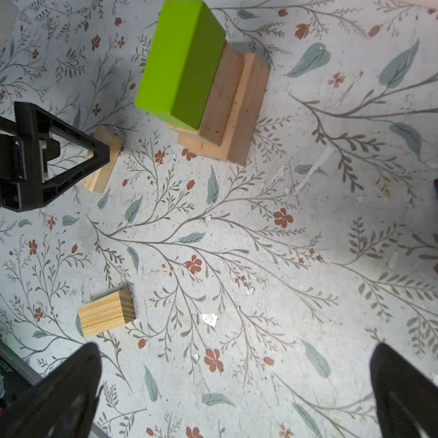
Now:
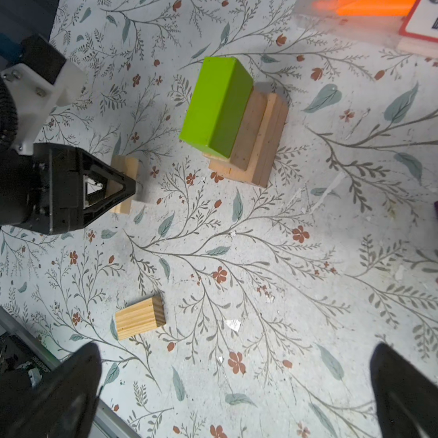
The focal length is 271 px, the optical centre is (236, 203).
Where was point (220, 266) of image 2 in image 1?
[194, 255]
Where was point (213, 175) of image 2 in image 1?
[184, 152]
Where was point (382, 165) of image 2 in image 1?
[376, 138]
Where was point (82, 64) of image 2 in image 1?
[34, 25]
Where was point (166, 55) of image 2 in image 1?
[128, 12]
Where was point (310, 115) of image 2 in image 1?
[294, 80]
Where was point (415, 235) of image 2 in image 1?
[412, 218]
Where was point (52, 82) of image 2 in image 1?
moved
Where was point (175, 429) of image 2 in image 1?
[149, 431]
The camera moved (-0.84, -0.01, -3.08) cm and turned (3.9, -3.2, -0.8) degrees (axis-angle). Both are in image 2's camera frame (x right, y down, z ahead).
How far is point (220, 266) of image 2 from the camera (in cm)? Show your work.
Match in image 1: (194, 255)
Lens distortion: small
With the camera's turn undone = (194, 255) rotated by (-3.9, 3.2, 0.8) degrees = (208, 273)
Disparity in x = 208 - 220 = -12 px
Pixels from centre = 208 - 236 = -28 px
Depth = (focal length * move right - pixels from centre * move ahead) / disparity = (271 * (-0.84) - (-28) * (-3.08)) / (-12) = (-227.64 - 86.24) / (-12) = -313.88 / (-12) = 26.2 cm
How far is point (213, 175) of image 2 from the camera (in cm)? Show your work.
Match in image 1: (184, 152)
Lens distortion: small
With the camera's turn undone = (184, 152) rotated by (-3.9, 3.2, 0.8) degrees = (201, 171)
Disparity in x = 201 - 213 = -12 px
Pixels from centre = 201 - 236 = -35 px
Depth = (focal length * move right - pixels from centre * move ahead) / disparity = (271 * (-0.84) - (-35) * (-3.08)) / (-12) = (-227.64 - 107.8) / (-12) = -335.44 / (-12) = 28.0 cm
